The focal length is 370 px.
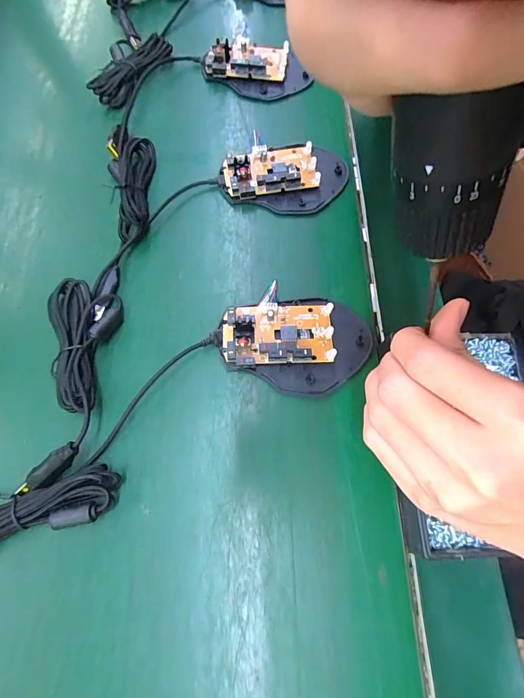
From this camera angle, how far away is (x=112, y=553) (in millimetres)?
231

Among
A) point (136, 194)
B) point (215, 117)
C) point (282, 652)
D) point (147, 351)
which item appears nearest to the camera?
point (282, 652)

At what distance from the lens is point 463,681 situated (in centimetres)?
20.8

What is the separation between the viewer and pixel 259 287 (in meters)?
0.291

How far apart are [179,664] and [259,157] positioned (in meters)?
0.370

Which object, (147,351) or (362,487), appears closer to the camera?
(362,487)

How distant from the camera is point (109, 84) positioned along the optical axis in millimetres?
349

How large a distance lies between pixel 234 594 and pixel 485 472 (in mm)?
165

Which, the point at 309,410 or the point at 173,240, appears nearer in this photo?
the point at 309,410

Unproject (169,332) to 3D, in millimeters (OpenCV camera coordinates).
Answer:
(-71, -13, 278)

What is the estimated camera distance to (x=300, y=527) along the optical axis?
0.758 feet

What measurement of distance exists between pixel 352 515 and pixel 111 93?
1.392 ft

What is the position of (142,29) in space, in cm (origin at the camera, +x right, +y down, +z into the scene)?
(-13.2, -35.3, 40.3)

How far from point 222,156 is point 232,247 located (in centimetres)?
10.0

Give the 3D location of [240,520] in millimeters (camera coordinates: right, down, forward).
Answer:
(-14, 110, 233)

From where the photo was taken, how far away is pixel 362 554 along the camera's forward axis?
22.7 centimetres

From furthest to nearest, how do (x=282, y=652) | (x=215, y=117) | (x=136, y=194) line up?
(x=215, y=117) → (x=136, y=194) → (x=282, y=652)

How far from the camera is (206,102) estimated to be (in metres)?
0.362

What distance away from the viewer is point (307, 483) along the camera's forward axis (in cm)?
24.1

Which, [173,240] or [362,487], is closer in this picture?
[362,487]

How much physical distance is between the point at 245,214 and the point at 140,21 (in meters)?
0.292

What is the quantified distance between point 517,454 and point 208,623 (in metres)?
0.193

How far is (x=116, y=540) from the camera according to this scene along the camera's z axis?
0.233m
